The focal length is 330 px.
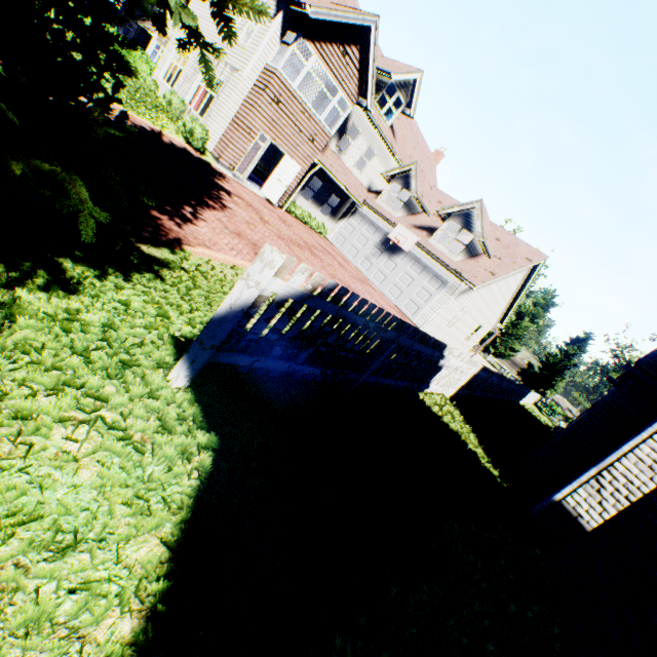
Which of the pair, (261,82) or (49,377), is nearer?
(49,377)

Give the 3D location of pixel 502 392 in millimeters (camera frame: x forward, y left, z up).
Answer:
(16406, -8690, -3204)

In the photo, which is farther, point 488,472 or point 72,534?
point 488,472

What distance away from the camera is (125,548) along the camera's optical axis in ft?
5.77

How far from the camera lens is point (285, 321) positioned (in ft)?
9.96

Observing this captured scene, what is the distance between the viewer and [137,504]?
1.96 metres

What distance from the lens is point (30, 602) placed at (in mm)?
1359

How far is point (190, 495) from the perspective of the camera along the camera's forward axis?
2.15 metres

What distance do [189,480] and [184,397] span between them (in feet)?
2.03

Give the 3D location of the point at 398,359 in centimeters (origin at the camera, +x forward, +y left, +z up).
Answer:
(531, -114, -51)

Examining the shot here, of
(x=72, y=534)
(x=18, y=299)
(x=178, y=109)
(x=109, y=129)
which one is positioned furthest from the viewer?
(x=178, y=109)

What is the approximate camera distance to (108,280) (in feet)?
14.3

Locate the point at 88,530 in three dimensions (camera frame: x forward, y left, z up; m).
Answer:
(1.73, 1.26, -1.06)

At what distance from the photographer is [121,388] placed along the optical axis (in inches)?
92.6

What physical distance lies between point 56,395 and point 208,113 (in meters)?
17.3

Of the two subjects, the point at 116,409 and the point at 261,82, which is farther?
the point at 261,82

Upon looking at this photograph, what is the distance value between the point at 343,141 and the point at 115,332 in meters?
22.8

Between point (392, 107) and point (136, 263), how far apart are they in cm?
2001

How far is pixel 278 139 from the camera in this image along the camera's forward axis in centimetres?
1573

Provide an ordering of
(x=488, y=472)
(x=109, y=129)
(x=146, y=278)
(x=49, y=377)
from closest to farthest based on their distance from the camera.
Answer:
1. (x=49, y=377)
2. (x=109, y=129)
3. (x=146, y=278)
4. (x=488, y=472)

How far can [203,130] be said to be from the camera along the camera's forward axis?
14.4m

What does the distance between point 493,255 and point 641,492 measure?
16.1m

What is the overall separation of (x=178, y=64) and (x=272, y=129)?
28.5 ft
